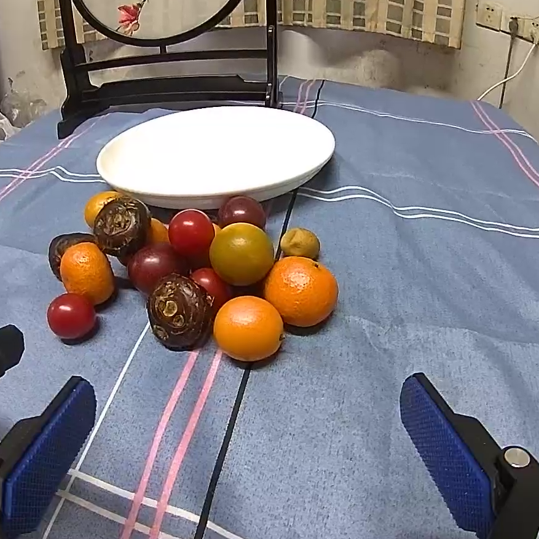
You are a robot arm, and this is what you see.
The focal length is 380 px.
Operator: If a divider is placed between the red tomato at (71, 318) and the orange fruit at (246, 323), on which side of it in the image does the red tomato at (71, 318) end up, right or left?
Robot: left
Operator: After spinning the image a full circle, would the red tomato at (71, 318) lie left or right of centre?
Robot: left
